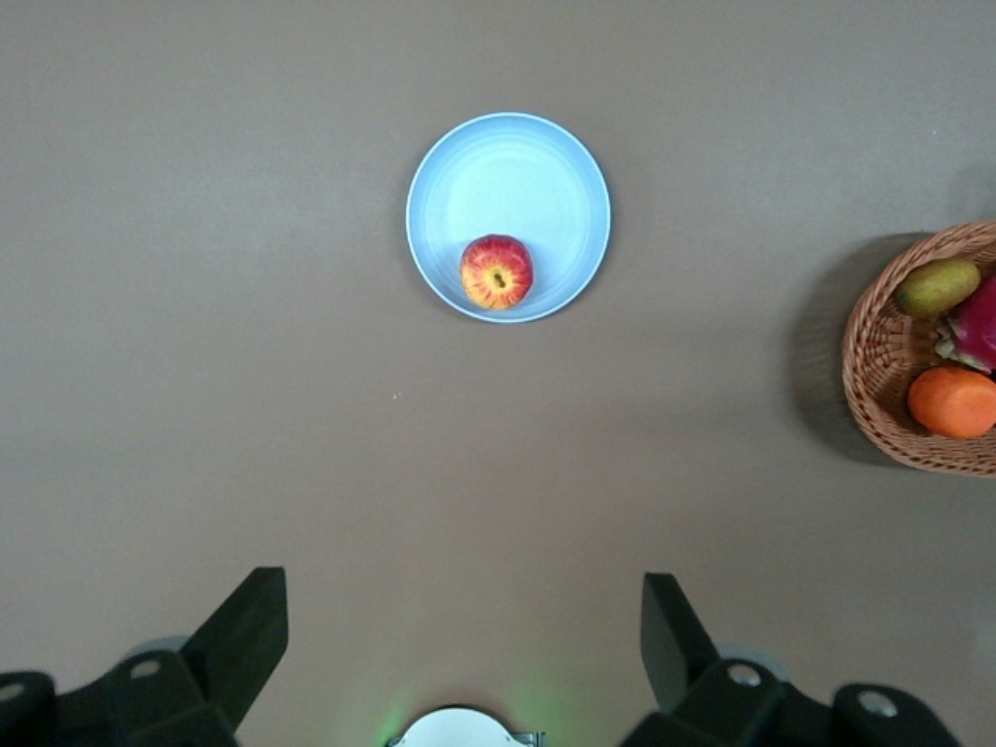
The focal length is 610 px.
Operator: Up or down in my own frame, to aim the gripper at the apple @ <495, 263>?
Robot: Go up.
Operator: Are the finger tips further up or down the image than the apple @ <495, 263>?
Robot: The finger tips are further down in the image.
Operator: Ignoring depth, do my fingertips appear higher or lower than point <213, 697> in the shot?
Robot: The fingertips are higher in the shot.
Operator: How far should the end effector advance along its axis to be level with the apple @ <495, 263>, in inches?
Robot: The apple @ <495, 263> is 15.9 inches ahead.
